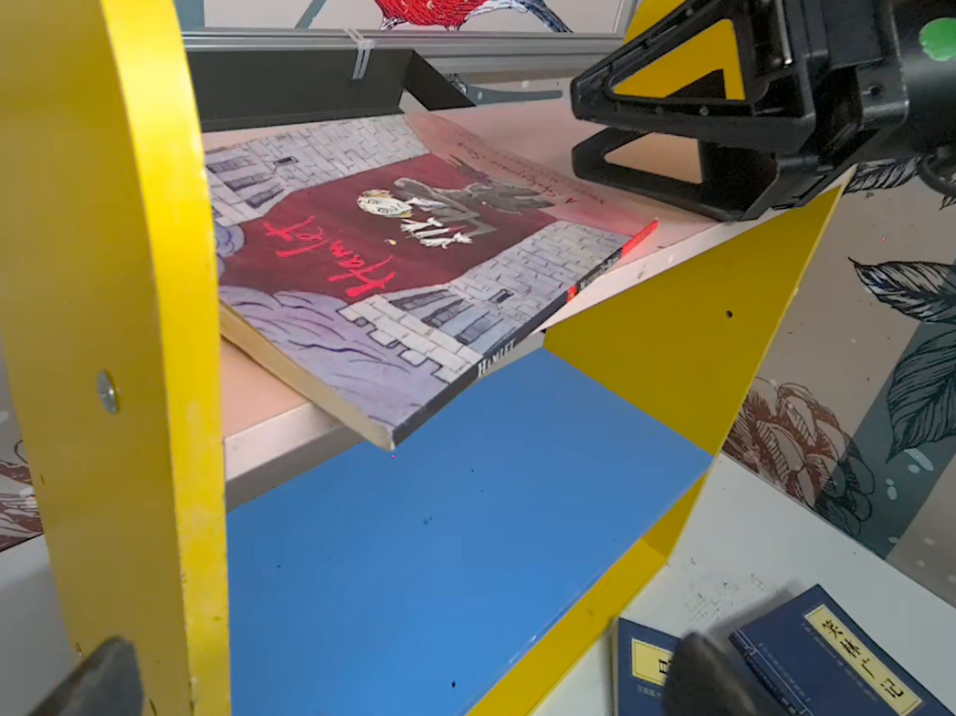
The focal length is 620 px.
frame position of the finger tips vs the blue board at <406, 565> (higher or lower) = lower
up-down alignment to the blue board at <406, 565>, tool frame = down by 10 in
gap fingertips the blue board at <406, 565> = 14 in
